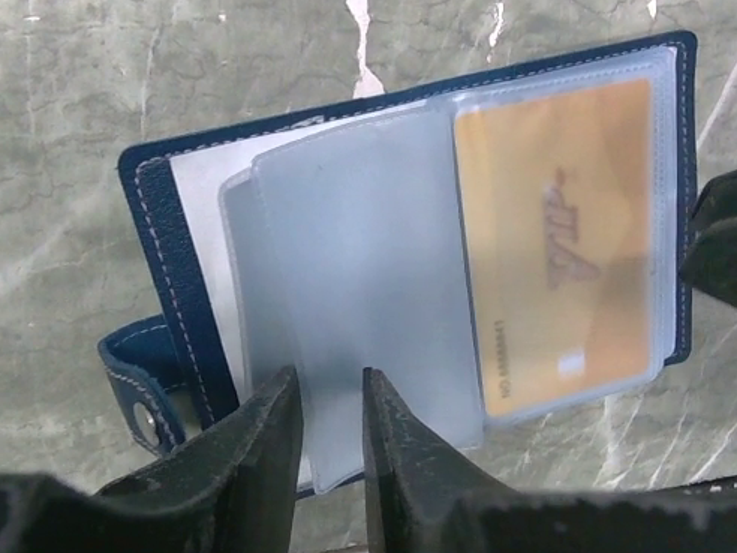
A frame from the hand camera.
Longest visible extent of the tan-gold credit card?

8 centimetres end to end.

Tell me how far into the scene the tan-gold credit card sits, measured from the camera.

It's 15 centimetres away.

